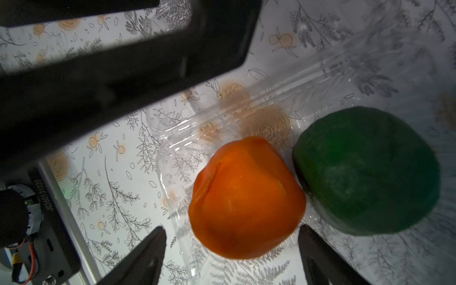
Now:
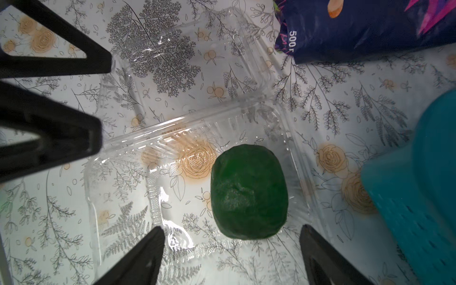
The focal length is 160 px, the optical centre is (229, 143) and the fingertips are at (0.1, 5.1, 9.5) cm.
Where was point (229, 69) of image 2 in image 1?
[298, 6]
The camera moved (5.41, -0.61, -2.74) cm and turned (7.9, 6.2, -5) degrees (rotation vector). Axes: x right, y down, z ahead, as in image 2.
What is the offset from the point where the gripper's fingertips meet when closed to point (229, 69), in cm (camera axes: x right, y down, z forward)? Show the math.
Match in image 1: (298, 6)
Lens distortion: small
With the camera's turn undone = (298, 6) rotated by (-7.9, -6.2, 5) degrees = (282, 49)
Parallax in x = 282 − 229 = 53 px
Pixels from centre = 282 − 229 = 53 px
Depth = (focal length × move right − pixels from centre × move ahead) ÷ parallax = (160 × 5.41 − 53 × (-2.74)) ÷ 53 = (865.6 − (-145.22)) ÷ 53 = 1010.82 ÷ 53 = 19.1 cm
Right of the camera ≈ 0.0 cm
Down from the camera ≈ -8.2 cm
From the fingertips = (right, down, depth) − fingertips = (0.0, -8.2, 19.1) − (0.1, 5.1, 9.5) = (-0.1, -13.3, 9.6) cm
If I closed now, would that point be between the fingertips? no
